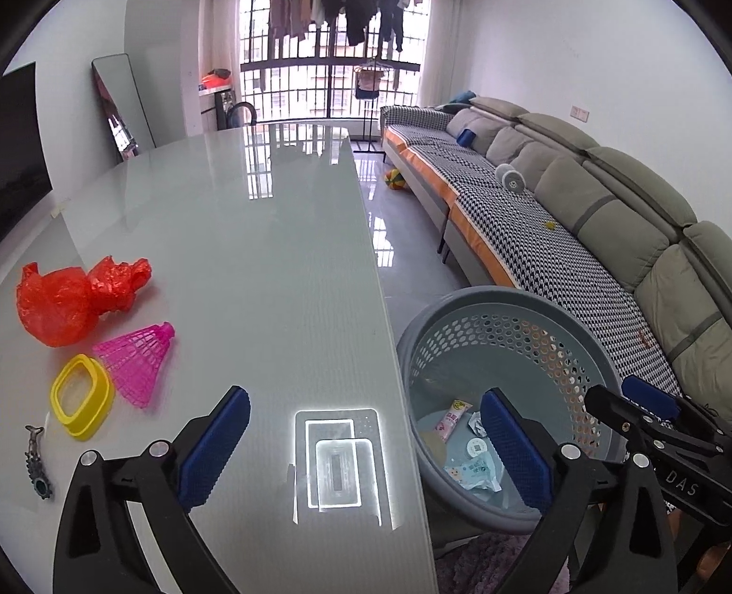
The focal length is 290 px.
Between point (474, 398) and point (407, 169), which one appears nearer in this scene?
point (474, 398)

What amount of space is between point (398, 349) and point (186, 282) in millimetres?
217

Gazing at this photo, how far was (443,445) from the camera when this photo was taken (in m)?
0.38

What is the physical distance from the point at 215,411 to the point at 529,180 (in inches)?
69.01

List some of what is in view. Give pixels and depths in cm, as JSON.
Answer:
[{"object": "basket", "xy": [597, 351], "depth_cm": 24.5}]

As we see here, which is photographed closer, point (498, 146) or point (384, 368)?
point (384, 368)

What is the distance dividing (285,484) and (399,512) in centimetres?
6.8

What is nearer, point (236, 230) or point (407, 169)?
point (236, 230)

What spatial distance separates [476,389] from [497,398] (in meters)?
0.34

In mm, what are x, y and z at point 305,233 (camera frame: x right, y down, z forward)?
(-70, -73, 321)

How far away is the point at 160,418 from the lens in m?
0.15

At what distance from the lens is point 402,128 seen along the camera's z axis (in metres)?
2.16

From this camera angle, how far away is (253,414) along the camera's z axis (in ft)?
0.55

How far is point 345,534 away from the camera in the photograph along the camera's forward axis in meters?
0.12

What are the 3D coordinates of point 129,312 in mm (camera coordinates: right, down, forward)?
(-235, 12, 215)

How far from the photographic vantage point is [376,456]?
156 mm

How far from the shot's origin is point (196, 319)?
0.715ft

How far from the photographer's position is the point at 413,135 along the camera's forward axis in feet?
6.40
